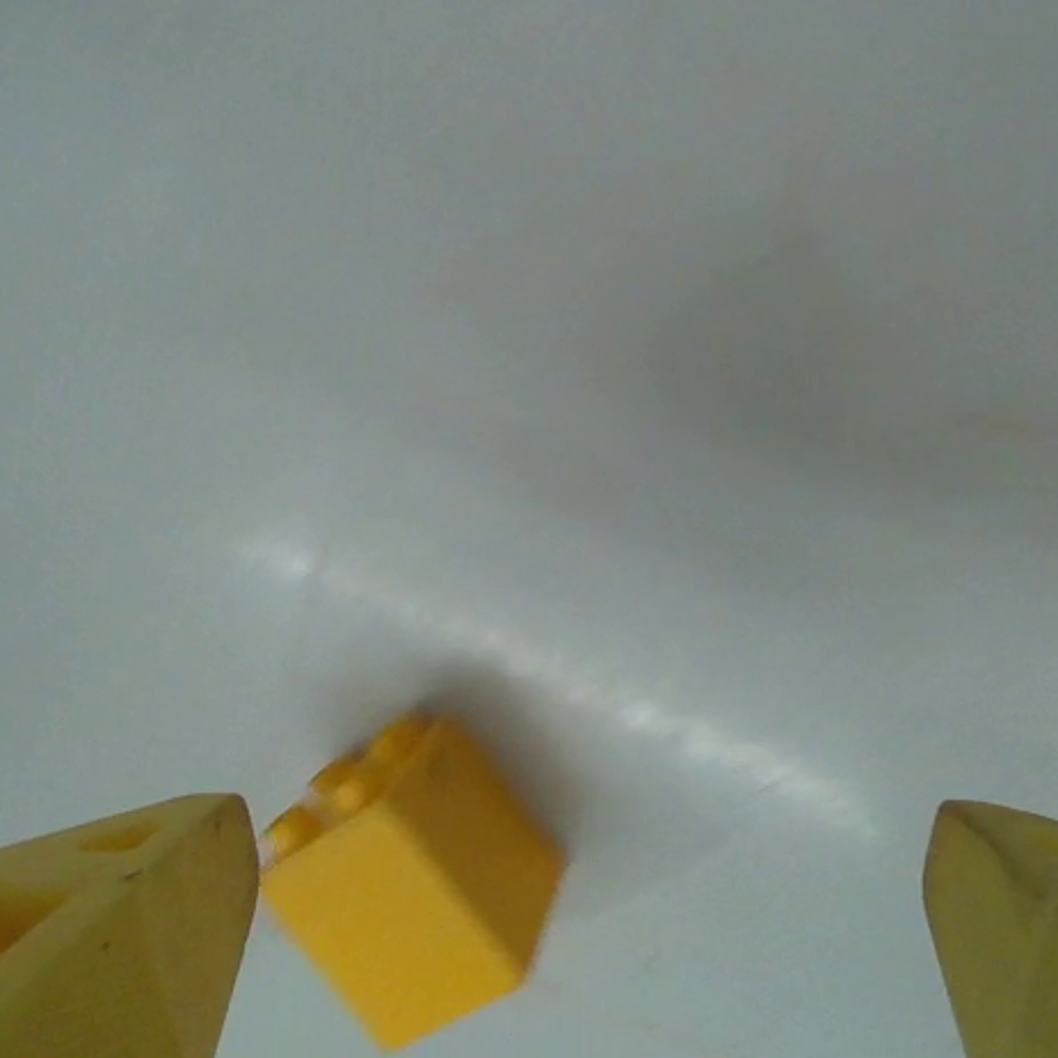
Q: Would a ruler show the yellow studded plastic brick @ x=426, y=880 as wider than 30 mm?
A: Yes.
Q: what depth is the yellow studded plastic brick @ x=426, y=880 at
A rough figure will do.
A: It's roughly 6 in from the lens.
